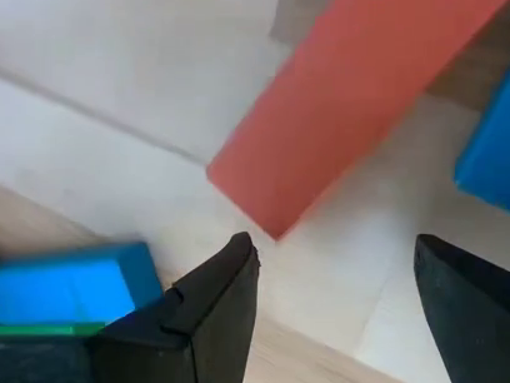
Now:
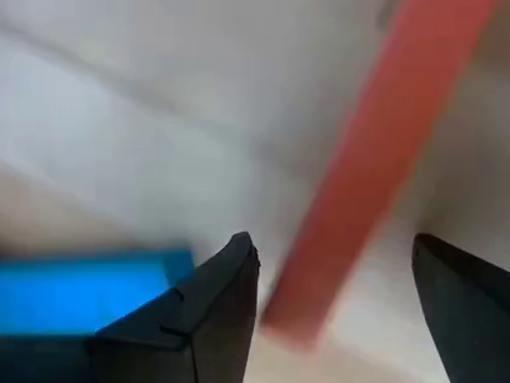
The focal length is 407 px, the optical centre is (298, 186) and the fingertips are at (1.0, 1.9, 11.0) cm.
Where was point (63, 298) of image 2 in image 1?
[47, 292]
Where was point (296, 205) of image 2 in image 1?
[229, 209]
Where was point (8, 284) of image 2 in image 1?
[3, 282]
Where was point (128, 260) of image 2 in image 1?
[95, 259]
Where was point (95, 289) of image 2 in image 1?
[73, 283]
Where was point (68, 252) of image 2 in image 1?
[52, 252]
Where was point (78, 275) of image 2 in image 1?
[56, 273]
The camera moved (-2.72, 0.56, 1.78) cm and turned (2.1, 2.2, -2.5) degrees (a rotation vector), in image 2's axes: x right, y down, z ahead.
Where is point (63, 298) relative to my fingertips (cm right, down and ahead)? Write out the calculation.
Match in image 1: (47, 292)
Lens distortion: small
With the camera's turn undone = (47, 292) rotated by (-2.1, -2.2, 2.5) degrees = (17, 299)
Shift in x = 17 − 63 = -46 px
Pixels from centre = 17 − 298 = -281 px
Depth = (focal length × move right − pixels from centre × move ahead) / shift = (407 × (-2.72) − (-281) × 1.78) / (-46) = (-1107.04 − (-500.18)) / (-46) = -606.86 / (-46) = 13.2 cm
Right of the camera = (x − centre x) × depth / focal length = (63 − 298) × 13.2 / 407 = -7.6 cm
Down from the camera = (y − centre y) × depth / focal length = (298 − 186) × 13.2 / 407 = 3.6 cm
From the fingertips = (right, down, depth) − fingertips = (-7.6, 3.6, 13.2) − (1.0, 1.9, 11.0) = (-8.6, 1.7, 2.2) cm
Between the fingers? no
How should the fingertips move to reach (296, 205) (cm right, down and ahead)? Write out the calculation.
Match in image 1: (229, 209)
Lens distortion: small
With the camera's turn undone = (229, 209) rotated by (-2.1, -2.2, 2.5) degrees = (211, 221)
Shift in x = 211 − 296 = -85 px
Pixels from centre = 211 − 298 = -87 px
Depth = (focal length × move right − pixels from centre × move ahead) / shift = (407 × (-2.72) − (-87) × 1.78) / (-85) = (-1107.04 − (-154.86)) / (-85) = -952.18 / (-85) = 11.2 cm
Right of the camera = (x − centre x) × depth / focal length = (296 − 298) × 11.2 / 407 = -0.1 cm
Down from the camera = (y − centre y) × depth / focal length = (205 − 186) × 11.2 / 407 = 0.5 cm
From the fingertips = (right, down, depth) − fingertips = (-0.1, 0.5, 11.2) − (1.0, 1.9, 11.0) = (-1.1, -1.4, 0.2) cm
Between the fingers? maybe
